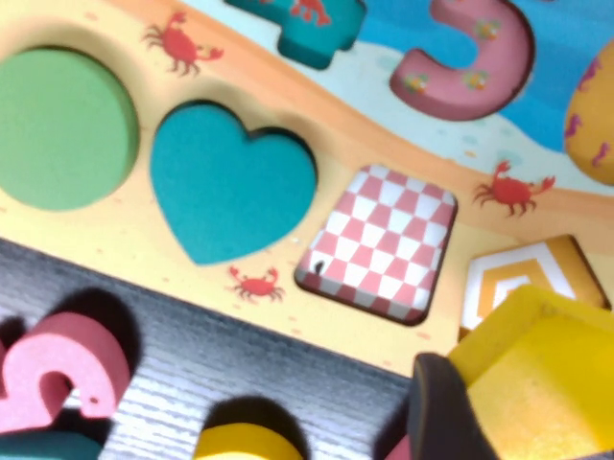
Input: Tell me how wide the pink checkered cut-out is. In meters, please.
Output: 0.030
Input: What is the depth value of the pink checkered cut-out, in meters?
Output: 0.140
